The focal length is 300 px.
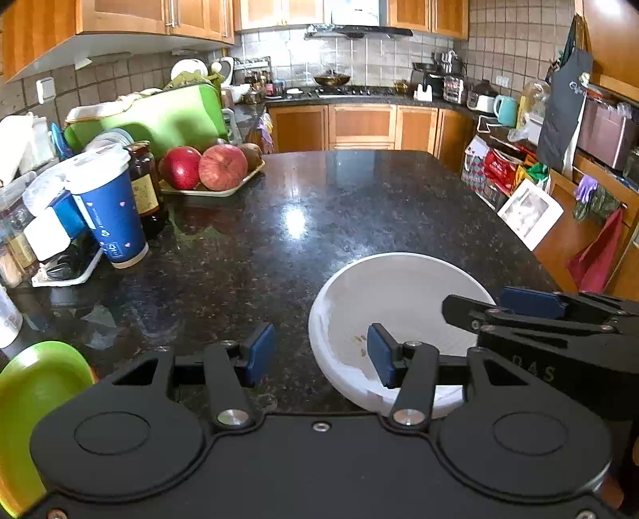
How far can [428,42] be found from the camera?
7.499 ft

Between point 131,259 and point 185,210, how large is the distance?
0.446 ft

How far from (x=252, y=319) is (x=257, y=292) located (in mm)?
37

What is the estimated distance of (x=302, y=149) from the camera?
245.8 cm

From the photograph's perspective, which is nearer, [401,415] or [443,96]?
[401,415]

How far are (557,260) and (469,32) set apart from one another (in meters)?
2.323

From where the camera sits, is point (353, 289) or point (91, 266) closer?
point (353, 289)

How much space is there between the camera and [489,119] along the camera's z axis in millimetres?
1767

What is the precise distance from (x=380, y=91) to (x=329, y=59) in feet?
1.973

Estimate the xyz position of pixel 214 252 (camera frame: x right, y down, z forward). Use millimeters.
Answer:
(-132, -10, 350)

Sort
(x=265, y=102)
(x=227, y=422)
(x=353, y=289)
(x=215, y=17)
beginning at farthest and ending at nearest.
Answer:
1. (x=265, y=102)
2. (x=215, y=17)
3. (x=353, y=289)
4. (x=227, y=422)

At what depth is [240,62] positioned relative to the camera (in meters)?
2.291

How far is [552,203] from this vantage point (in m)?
1.147

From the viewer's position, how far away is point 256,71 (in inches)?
87.30

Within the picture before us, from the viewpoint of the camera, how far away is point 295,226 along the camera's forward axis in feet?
1.275

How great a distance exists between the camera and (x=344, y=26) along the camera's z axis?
194.1 centimetres

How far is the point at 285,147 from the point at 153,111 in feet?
6.722

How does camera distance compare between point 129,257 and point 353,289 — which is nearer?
point 353,289

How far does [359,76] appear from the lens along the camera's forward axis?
2569 mm

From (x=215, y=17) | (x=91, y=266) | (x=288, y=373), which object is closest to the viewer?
(x=288, y=373)

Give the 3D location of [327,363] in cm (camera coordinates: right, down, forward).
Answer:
(0.3, 5.3, 14.7)

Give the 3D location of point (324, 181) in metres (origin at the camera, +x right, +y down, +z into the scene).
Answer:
(0.005, -0.137, 0.503)

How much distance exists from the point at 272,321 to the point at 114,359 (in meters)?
0.164
